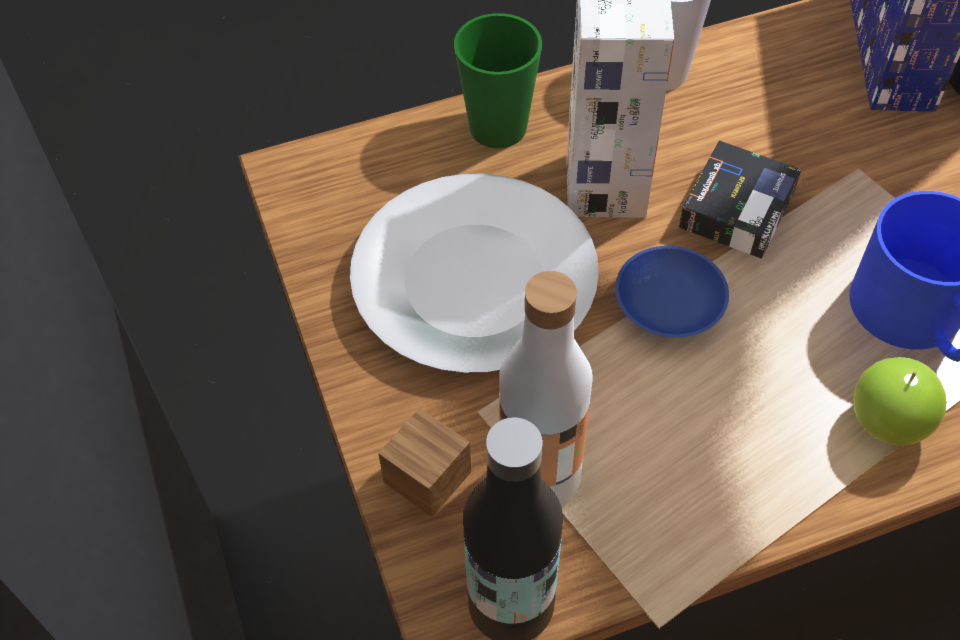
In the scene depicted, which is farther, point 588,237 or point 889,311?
point 588,237

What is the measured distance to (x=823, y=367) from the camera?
921mm

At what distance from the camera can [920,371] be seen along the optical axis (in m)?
0.850

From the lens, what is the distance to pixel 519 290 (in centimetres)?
96.6

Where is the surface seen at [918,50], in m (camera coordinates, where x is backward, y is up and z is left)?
(-1.018, 0.233, -0.379)

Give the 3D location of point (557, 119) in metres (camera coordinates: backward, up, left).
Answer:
(-1.079, 0.184, -0.071)

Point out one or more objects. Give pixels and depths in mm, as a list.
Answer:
- plate (465,267): 980 mm
- block (425,462): 830 mm

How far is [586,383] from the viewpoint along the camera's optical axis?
29.36 inches

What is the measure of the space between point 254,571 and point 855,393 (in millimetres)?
901

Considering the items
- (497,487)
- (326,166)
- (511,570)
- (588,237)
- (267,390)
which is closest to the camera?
(497,487)

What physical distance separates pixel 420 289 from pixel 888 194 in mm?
414

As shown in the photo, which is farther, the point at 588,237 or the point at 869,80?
the point at 869,80

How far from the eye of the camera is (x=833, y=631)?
146.1 cm

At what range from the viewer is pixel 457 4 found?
2126 millimetres

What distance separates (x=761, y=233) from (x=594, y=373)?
18.4 centimetres

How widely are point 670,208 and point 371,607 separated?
722 millimetres

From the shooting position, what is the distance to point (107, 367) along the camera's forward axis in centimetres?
96.6

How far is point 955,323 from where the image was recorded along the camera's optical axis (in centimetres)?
90.9
